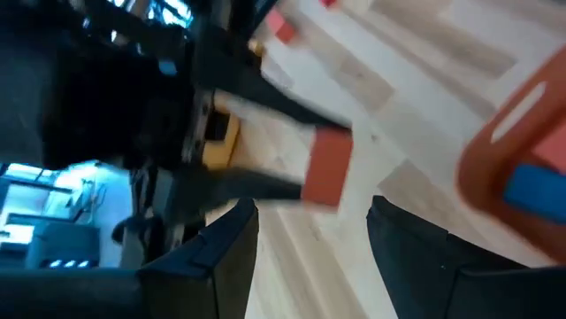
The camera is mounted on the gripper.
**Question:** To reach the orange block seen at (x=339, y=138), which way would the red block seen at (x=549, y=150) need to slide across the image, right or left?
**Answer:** left

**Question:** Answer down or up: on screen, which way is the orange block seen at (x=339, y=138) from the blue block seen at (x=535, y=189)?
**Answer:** up

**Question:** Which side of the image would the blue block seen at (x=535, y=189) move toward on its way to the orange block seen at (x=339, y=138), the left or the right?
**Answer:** left

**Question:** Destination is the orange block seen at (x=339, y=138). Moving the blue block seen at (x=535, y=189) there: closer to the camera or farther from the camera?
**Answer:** closer

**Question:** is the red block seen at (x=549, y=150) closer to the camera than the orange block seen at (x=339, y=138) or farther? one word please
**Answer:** farther

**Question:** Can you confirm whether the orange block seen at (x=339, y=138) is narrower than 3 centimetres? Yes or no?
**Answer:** yes

